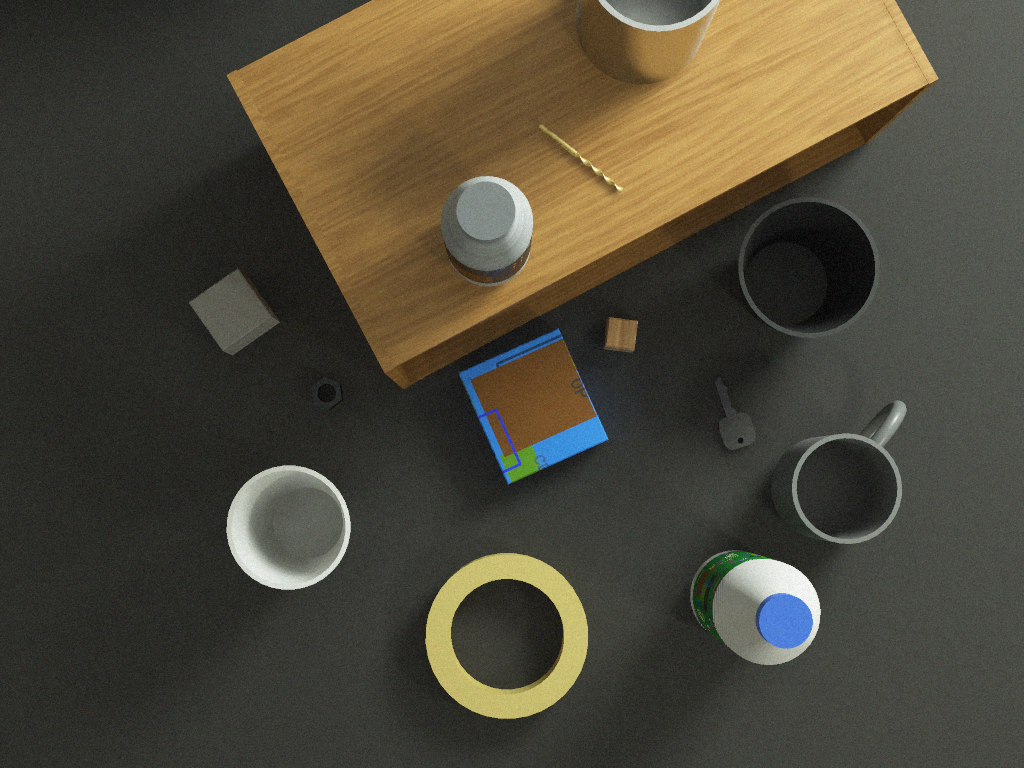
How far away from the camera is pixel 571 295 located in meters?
1.08

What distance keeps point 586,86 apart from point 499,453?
0.849 ft

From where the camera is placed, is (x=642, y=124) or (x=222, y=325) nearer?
(x=642, y=124)

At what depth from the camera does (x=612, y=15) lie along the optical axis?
2.665ft

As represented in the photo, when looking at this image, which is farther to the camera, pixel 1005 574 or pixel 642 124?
pixel 1005 574

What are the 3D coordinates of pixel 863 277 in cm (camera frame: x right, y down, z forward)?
(22.6, -6.9, 101.5)

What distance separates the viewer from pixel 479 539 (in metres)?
1.07

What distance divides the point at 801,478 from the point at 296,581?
1.141ft

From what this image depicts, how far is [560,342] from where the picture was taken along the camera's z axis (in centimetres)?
105.2

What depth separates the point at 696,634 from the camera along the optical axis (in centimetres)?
106.9

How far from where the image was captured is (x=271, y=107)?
3.016 feet

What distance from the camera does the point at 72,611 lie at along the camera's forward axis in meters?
1.07

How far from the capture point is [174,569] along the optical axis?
107.1 cm

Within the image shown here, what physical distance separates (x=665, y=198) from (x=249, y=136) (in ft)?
1.07

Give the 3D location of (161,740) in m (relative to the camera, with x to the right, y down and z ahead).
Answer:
(-0.236, 0.240, 1.064)

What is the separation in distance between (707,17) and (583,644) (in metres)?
0.43
